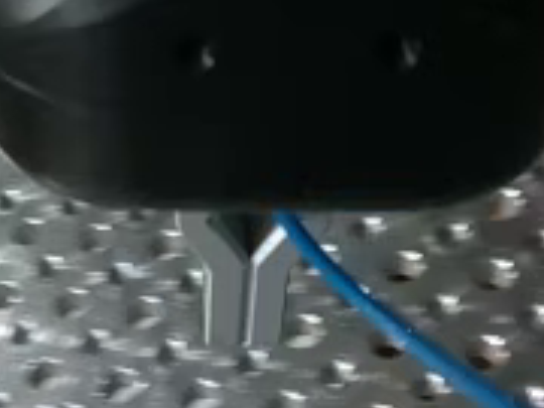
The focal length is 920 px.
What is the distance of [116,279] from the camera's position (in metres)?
0.232

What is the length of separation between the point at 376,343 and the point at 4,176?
0.116m

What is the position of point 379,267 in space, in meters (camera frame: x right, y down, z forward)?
(0.025, 0.015, 0.223)

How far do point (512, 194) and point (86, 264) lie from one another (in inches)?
4.20

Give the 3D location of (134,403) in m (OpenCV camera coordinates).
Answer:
(-0.032, 0.047, 0.211)

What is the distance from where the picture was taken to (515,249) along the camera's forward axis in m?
0.220

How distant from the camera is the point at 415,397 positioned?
8.00 inches

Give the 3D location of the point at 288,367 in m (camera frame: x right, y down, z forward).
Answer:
(0.004, 0.037, 0.210)

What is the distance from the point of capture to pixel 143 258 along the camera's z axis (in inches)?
9.21

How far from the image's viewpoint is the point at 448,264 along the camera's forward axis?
0.220 m

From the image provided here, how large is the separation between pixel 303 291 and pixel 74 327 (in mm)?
58

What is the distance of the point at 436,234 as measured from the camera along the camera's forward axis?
0.225 meters

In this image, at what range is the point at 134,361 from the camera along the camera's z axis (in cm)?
21.7

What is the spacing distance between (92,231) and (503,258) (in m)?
0.104

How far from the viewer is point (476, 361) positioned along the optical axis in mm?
209

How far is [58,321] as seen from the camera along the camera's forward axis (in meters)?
0.227

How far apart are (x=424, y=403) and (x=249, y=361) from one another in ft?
0.132
